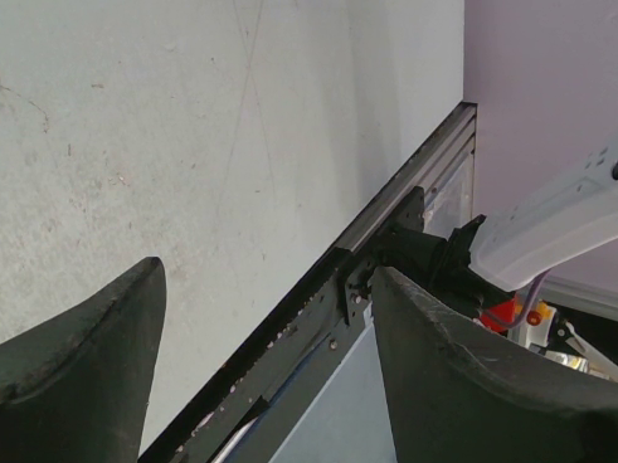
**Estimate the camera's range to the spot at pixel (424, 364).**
Estimated at 10.0 cm.

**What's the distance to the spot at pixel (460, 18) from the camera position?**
69.4 cm from the camera.

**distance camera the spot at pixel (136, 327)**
Looks like 11.5 cm.

